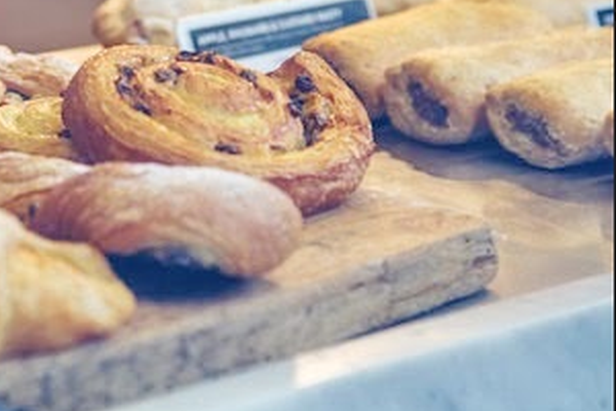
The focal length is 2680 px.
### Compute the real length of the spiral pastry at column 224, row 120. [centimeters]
10.9 centimeters

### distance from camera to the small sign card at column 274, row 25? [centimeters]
118.2 centimeters

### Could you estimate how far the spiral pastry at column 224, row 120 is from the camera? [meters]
0.943 meters

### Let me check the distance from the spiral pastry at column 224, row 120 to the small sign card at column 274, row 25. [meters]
0.245 meters

